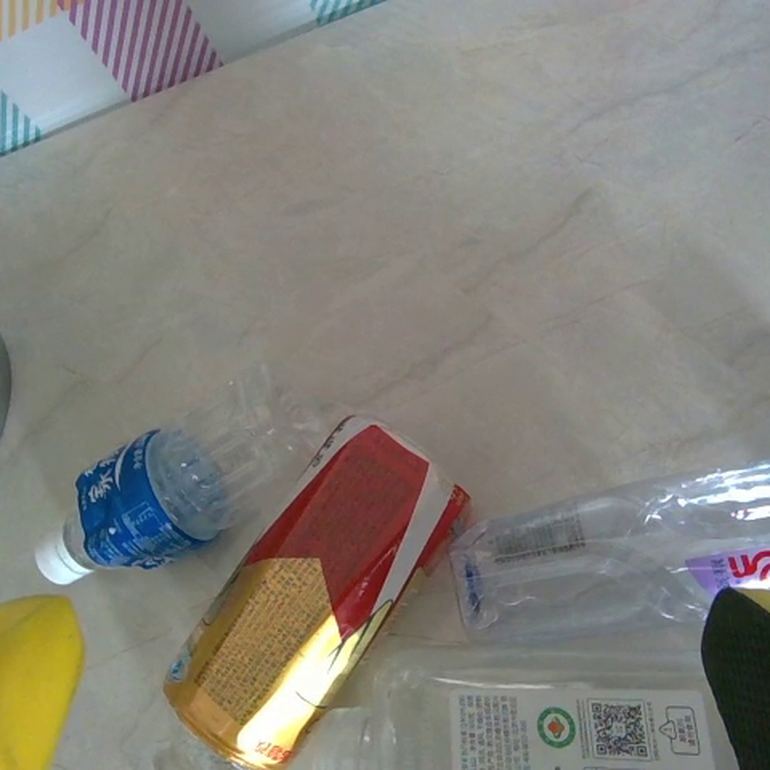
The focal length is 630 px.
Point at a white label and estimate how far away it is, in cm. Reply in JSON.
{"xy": [552, 729], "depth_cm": 21.3}
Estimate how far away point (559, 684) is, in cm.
21.7
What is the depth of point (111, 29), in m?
0.492
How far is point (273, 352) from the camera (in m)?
0.379
